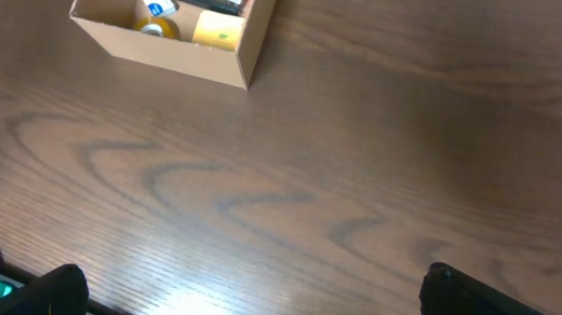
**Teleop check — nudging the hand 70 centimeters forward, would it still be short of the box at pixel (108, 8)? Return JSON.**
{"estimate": false}

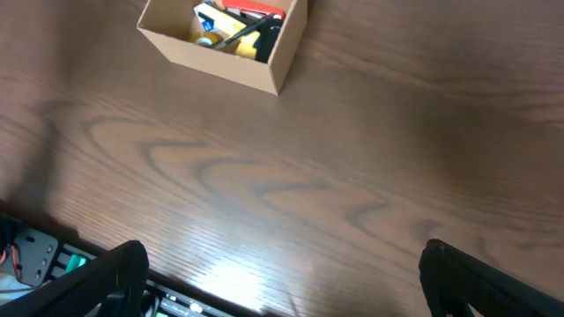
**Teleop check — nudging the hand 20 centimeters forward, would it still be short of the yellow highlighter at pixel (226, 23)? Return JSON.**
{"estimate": true}

